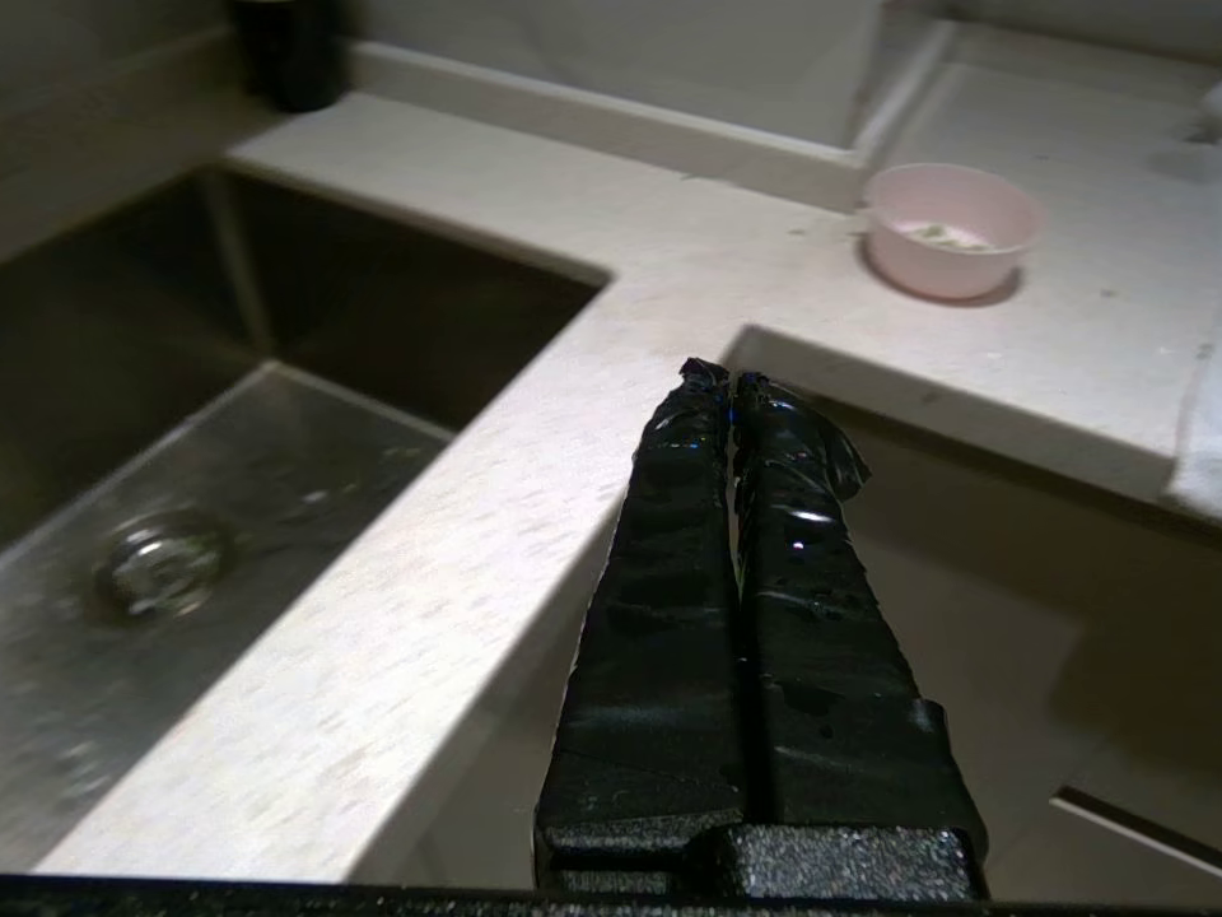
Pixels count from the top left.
Q: Hey, how wide's the drain in cm? Format: JSON
A: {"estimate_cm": 9.9}
Q: Please report the distance between the lens and the drain. Answer in cm. Format: JSON
A: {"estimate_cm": 65.0}
Q: What does the small pink bowl measure across in cm? Format: JSON
A: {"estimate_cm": 12.0}
